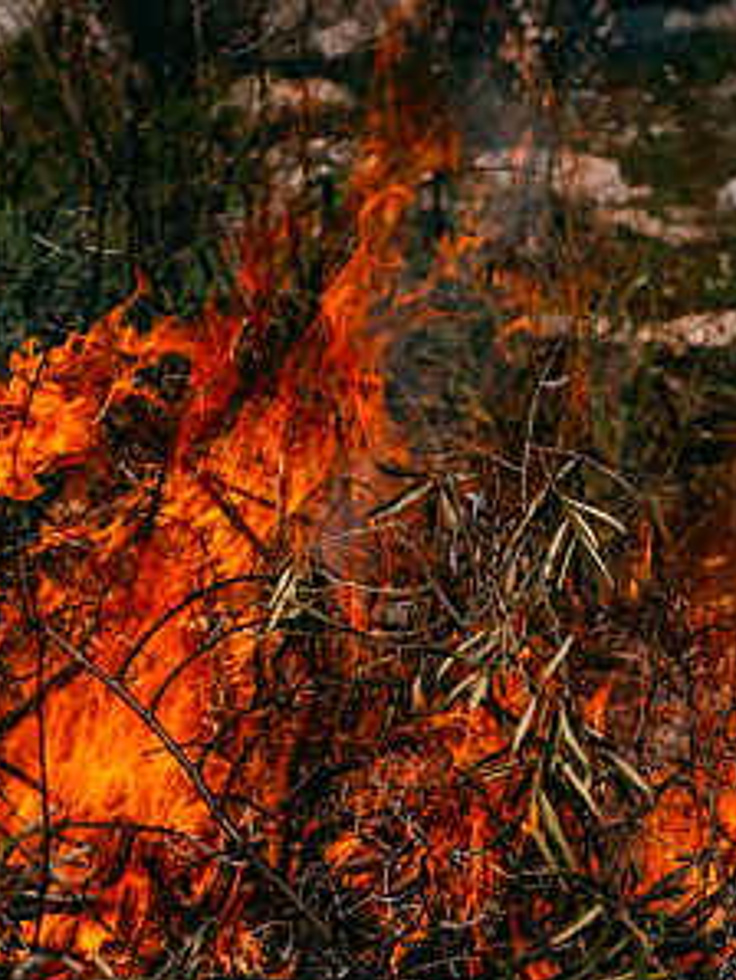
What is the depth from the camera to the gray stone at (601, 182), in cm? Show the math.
Edges: (552, 171), (651, 193)
Physical span parallel to the image plane ≈ 33.0 cm
Span in pixels = √((651 - 552)² + (193 - 171)²) = 101 px
Focal length ≈ 1520 px
Distance from the camera = focal length · physical span / span in pixels = 1520 · 33.0 / 101 = 496.6 cm
